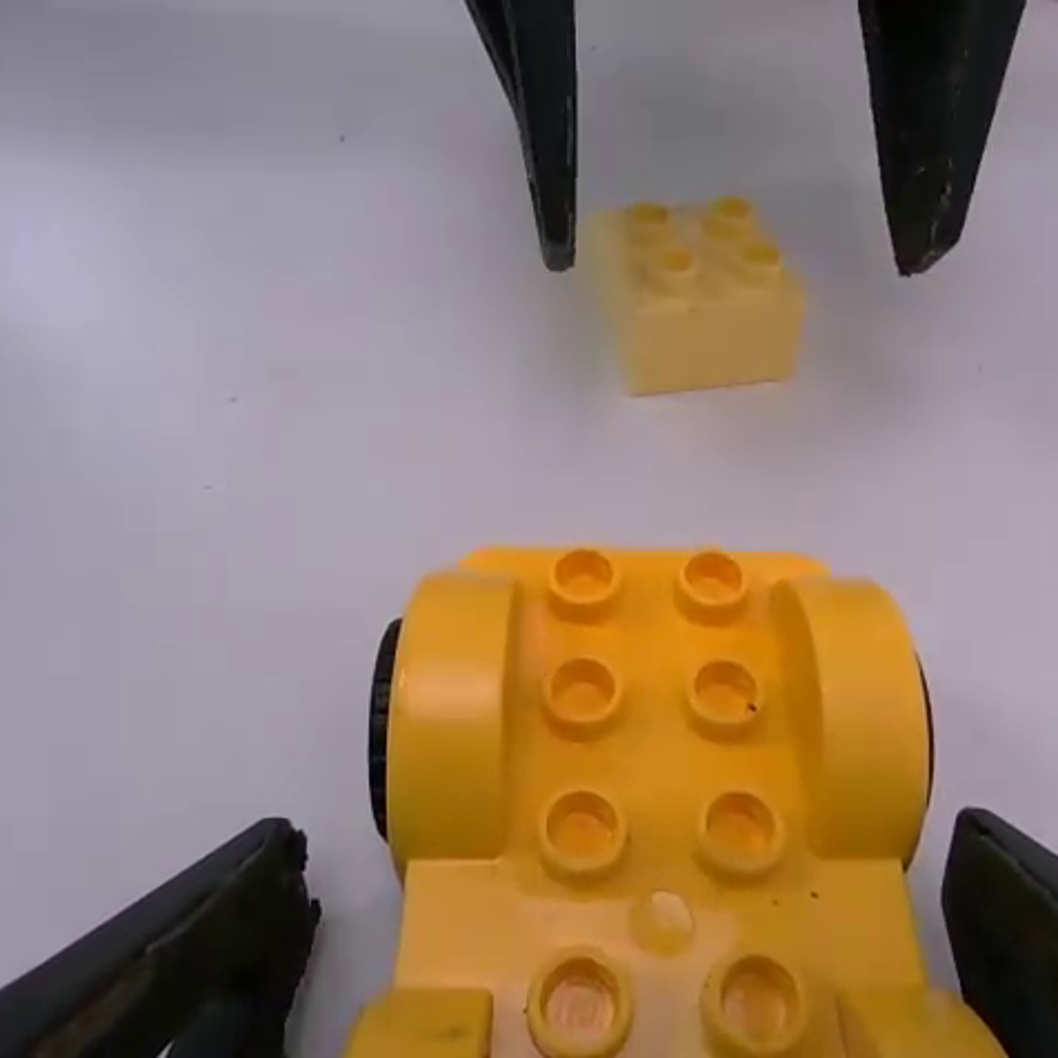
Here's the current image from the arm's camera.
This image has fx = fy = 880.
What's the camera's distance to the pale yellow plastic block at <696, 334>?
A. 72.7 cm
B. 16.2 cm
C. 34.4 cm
B. 16.2 cm
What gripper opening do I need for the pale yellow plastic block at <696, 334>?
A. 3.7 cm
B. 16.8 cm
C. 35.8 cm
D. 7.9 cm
A. 3.7 cm
